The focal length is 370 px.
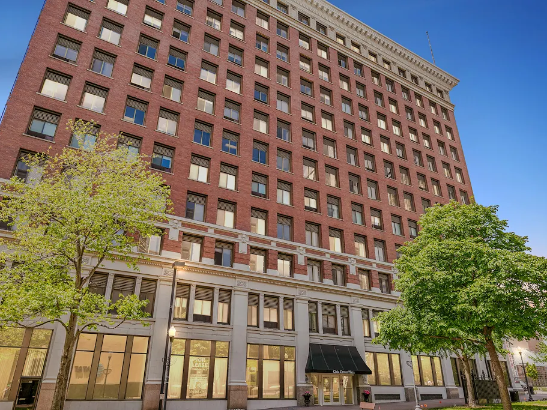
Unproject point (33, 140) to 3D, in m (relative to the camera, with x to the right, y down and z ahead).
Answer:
(-17.25, -4.62, 26.33)

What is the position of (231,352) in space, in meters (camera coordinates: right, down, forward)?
(-3.17, 11.10, 27.76)

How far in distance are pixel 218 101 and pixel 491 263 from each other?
26.8 metres

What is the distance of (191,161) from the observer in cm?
3246

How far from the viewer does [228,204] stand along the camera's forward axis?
3277 centimetres

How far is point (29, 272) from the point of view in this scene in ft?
58.0

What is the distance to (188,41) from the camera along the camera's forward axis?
124 feet

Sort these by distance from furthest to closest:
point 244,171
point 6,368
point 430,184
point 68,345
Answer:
point 430,184, point 244,171, point 6,368, point 68,345

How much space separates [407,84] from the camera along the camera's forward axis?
181ft

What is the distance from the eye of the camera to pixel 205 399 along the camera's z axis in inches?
1023

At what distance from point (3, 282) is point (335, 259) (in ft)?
87.2

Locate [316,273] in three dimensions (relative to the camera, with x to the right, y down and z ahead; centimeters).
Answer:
(408, 648, 3511)

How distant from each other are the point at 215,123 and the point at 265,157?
19.5ft

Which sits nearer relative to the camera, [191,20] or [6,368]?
[6,368]

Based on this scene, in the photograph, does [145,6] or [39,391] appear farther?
[145,6]

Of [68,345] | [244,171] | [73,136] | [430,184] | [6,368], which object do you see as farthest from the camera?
[430,184]

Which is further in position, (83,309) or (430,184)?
(430,184)

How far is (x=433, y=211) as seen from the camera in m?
30.3

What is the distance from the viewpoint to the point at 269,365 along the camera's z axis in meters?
29.2

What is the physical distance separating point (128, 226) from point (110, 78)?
58.4 ft

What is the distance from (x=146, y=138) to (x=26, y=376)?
18.7 meters

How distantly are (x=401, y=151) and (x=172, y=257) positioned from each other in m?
34.4

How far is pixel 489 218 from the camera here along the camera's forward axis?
2726cm
